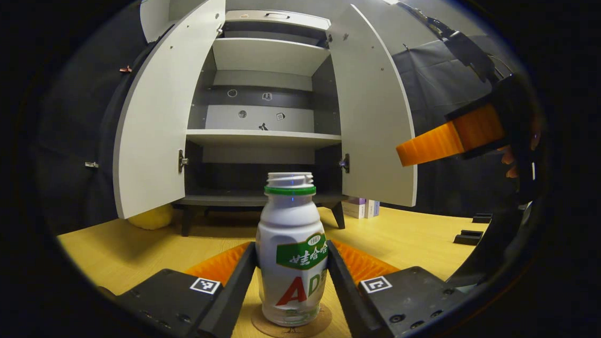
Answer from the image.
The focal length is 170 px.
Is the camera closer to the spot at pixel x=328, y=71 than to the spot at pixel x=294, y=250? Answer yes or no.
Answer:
No.
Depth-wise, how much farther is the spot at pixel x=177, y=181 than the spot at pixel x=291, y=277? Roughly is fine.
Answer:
Around 24 cm.
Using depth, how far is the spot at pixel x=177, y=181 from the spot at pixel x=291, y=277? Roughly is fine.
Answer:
Around 39 cm.
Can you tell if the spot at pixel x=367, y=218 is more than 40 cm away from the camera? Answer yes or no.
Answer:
Yes.
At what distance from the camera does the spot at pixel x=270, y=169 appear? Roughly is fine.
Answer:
Around 73 cm.
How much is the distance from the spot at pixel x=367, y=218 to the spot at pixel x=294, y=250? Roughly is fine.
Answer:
Around 66 cm.
